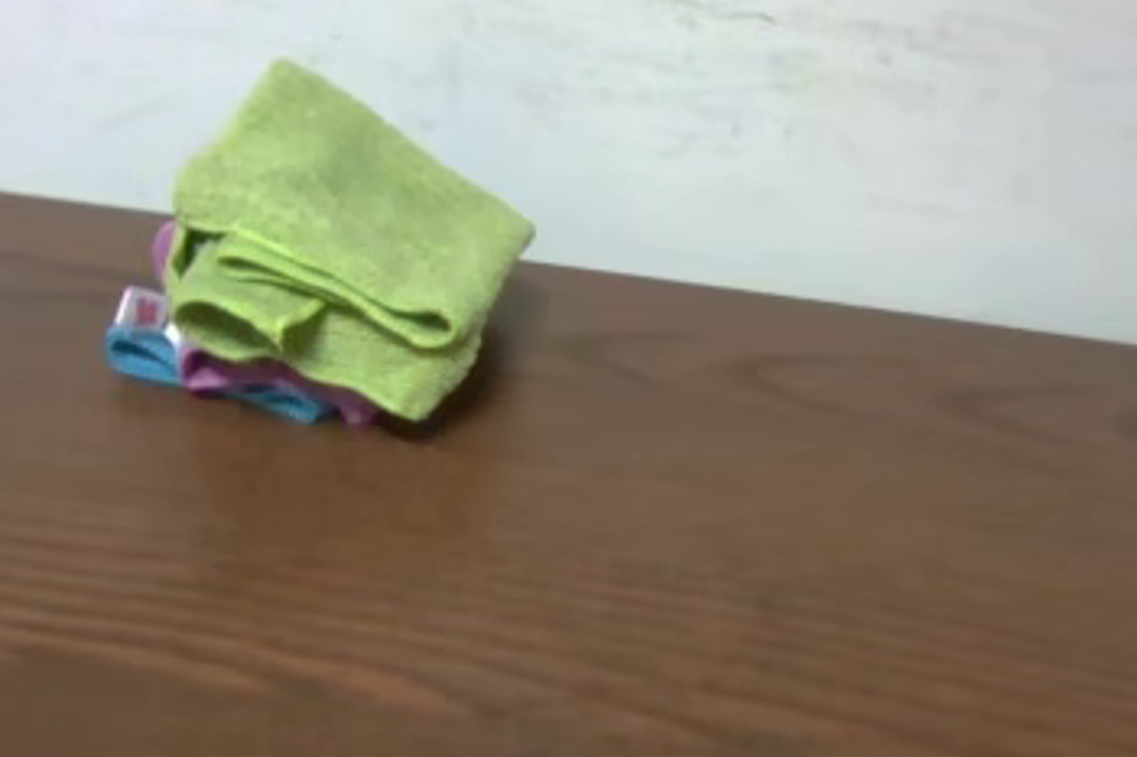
Prompt: Is the width of the green cloth at pixel [345, 255] above 31 cm?
Options: Yes | No
Response: No

Prompt: Let me know the depth of the green cloth at pixel [345, 255].
Options: 160 cm | 41 cm | 64 cm | 101 cm
Response: 41 cm

